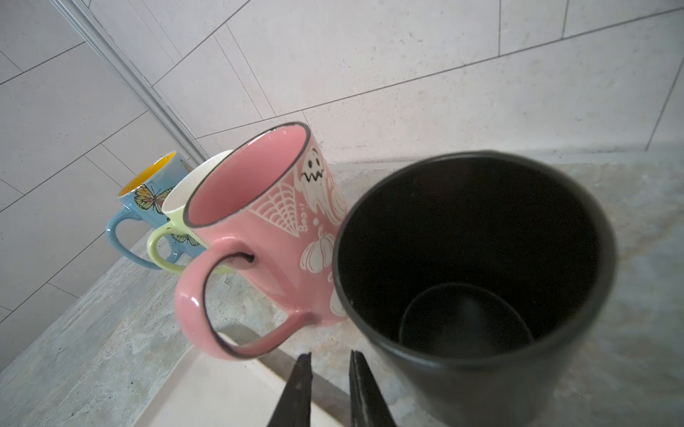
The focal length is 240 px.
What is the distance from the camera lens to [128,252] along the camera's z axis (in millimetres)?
290

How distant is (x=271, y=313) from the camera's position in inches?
8.73

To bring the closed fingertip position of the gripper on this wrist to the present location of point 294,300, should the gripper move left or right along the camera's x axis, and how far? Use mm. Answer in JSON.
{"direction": "left", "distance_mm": 21}

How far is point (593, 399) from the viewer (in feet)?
0.351

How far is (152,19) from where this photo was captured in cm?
37.9

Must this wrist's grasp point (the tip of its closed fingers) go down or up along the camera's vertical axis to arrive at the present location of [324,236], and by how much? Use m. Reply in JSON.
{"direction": "up", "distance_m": 0.047}

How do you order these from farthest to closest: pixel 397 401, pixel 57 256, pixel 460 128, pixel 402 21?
pixel 57 256
pixel 460 128
pixel 402 21
pixel 397 401

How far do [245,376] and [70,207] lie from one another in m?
0.562

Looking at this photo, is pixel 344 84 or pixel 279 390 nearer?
pixel 279 390

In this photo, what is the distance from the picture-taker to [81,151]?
0.484 meters

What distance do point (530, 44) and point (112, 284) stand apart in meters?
0.638

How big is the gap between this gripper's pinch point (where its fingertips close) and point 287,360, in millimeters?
104

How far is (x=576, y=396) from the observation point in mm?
110

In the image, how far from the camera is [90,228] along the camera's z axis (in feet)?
1.662

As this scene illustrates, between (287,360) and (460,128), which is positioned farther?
(460,128)

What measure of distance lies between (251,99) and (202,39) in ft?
0.313

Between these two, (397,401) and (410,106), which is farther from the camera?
(410,106)

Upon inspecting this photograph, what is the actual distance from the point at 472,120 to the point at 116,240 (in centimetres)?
41.2

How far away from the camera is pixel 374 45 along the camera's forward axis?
0.788ft

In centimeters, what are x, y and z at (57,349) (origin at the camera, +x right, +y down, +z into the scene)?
(-41.6, 16.9, 36.4)

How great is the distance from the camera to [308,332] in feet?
0.630

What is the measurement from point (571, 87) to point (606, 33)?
32mm

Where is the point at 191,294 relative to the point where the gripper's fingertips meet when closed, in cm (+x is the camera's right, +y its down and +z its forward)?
(-5.6, -2.6, 0.5)

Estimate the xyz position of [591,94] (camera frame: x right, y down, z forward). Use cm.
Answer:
(20.1, -9.8, 18.4)

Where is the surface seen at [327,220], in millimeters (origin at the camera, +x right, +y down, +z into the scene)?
(-1, -5, 133)

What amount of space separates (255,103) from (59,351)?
1.518 feet

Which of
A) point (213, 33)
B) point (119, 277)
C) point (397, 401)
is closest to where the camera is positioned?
point (397, 401)
